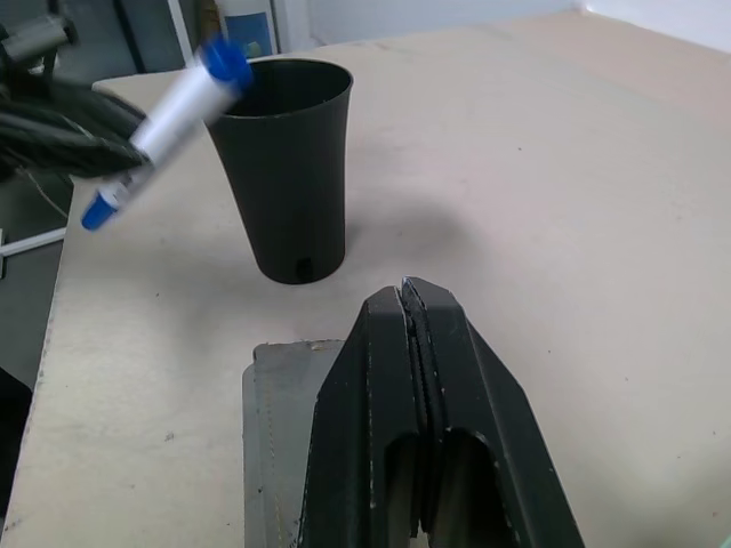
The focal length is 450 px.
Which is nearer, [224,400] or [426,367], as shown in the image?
[426,367]

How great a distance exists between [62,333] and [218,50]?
0.674 ft

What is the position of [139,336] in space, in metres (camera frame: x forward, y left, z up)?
(0.265, 0.130, -0.039)

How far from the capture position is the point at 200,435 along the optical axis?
0.22 metres

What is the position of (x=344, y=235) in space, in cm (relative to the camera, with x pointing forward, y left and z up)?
(30.5, 1.1, 2.4)

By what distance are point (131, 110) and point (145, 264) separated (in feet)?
0.48

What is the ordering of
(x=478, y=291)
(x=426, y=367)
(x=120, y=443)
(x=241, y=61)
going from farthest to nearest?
(x=478, y=291)
(x=120, y=443)
(x=241, y=61)
(x=426, y=367)

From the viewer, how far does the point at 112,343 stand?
10.32 inches

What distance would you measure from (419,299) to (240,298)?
221mm

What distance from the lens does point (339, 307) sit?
0.904ft

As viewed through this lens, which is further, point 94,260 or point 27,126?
point 94,260

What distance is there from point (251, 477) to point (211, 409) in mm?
65

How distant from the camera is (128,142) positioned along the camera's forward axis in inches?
7.18

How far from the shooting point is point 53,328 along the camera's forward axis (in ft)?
0.90

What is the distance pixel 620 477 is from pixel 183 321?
0.24 metres

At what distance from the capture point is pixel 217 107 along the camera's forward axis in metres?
0.18

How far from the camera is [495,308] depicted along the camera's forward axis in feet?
0.87

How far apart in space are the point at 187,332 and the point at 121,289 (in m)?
0.07

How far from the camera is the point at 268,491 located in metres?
0.17

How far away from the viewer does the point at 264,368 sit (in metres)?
0.20

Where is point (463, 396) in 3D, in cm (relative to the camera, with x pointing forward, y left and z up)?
(6.2, -1.4, -1.7)

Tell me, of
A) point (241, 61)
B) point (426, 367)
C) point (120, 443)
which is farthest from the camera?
point (120, 443)

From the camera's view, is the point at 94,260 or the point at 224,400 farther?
the point at 94,260
